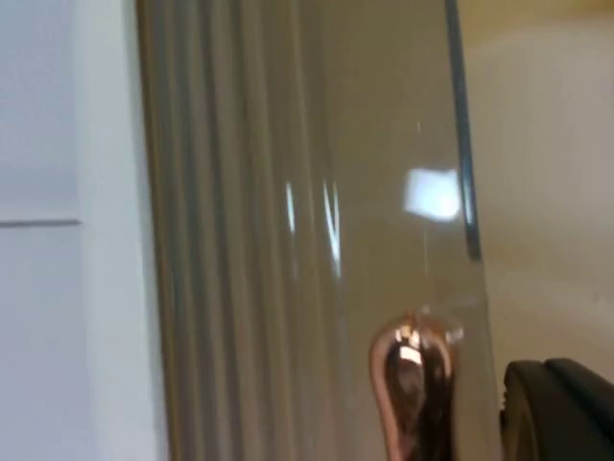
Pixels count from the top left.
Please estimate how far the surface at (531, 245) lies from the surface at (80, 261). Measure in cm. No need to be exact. ~27 cm
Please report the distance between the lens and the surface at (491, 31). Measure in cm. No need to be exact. ~34 cm
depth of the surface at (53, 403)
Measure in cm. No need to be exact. ~38 cm
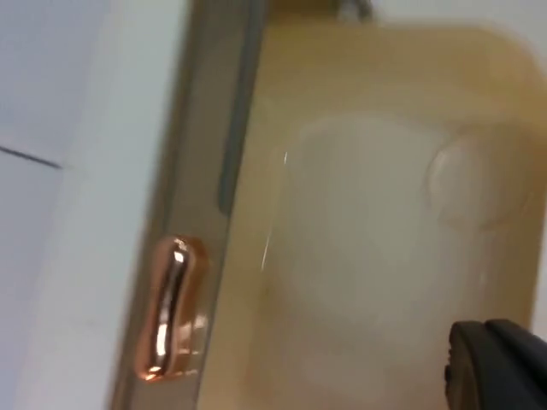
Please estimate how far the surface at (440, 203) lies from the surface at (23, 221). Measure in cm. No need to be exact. ~32 cm
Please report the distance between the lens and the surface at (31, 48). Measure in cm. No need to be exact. ~38 cm
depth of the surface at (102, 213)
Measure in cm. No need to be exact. ~48 cm
